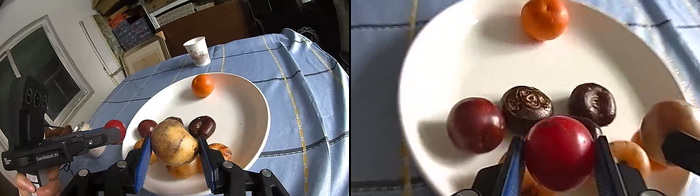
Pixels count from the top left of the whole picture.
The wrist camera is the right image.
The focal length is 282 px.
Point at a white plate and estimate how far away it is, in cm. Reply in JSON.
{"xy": [471, 49], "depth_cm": 25.1}
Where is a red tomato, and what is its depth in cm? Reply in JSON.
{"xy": [560, 153], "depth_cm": 10.7}
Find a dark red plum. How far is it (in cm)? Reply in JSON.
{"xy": [475, 124], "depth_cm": 17.2}
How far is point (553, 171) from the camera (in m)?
0.107
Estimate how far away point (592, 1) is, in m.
0.392
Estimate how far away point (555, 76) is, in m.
0.270
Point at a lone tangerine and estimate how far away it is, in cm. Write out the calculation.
Location: (544, 17)
Edge pixels: (520, 18), (569, 18)
Apparent size = 569 - 520 = 49 px
Physical size ≈ 4.8 cm
Depth = focal length × physical size / apparent size = 282 × 4.8 / 49 = 27.6 cm
